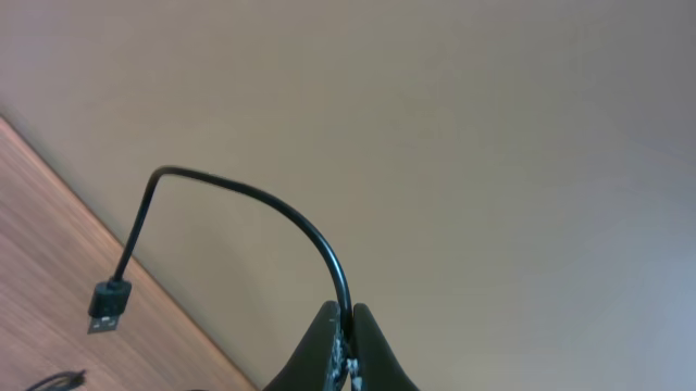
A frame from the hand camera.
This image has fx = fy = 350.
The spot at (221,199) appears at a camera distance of 488 mm.
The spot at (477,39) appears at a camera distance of 346 mm.
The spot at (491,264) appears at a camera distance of 485 mm.
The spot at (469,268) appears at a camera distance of 493 mm.
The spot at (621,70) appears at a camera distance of 347 mm.
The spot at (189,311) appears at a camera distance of 613 mm.
